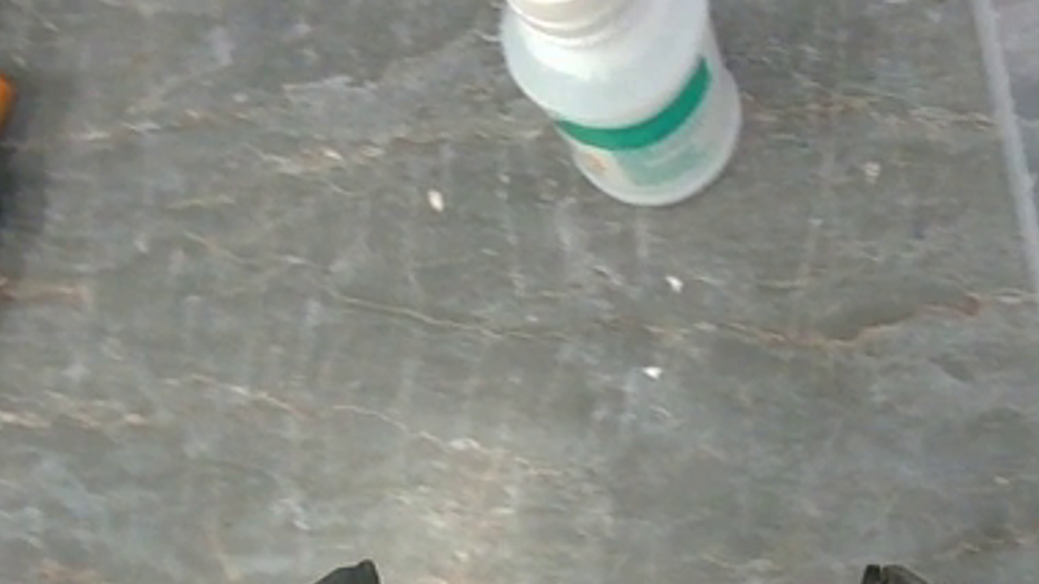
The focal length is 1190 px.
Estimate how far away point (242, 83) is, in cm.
34.7
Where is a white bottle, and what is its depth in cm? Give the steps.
Location: (607, 34)
Endpoints: (507, 63), (706, 1)
Size in the image = sqrt((706 - 507)**2 + (63 - 1)**2) = 208 px
Physical size ~ 4.4 cm
Distance from the camera = focal length * physical size / size in the image = 1190 * 4.4 / 208 = 25.2 cm
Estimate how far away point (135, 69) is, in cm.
35.6
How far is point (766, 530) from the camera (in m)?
0.30
